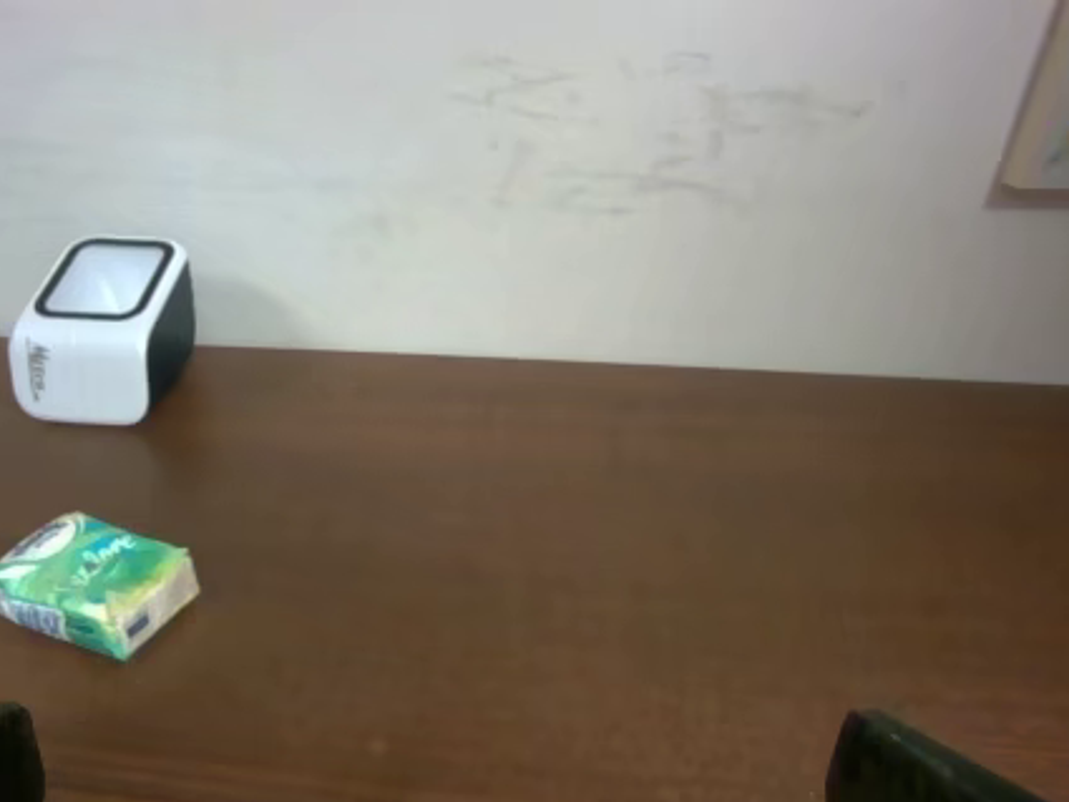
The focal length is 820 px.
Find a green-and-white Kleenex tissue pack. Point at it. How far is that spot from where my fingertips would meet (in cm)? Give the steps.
Where the fingertips would meet: at (428, 749), depth ~ 9.5 cm
Green-and-white Kleenex tissue pack: at (94, 582), depth ~ 34.6 cm
Forward = object depth - fingertip depth = 34.6 - 9.5 = 25.1 cm
Right of the fingertips ~ -14.2 cm
Down from the fingertips ~ 2.1 cm
Straight-line distance = sqrt(forward**2 + right**2 + down**2) = sqrt(25.1**2 + (-14.2)**2 + 2.1**2) = 28.9 cm
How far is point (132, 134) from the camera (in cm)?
57.8
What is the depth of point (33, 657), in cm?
34.4
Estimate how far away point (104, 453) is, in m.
0.495
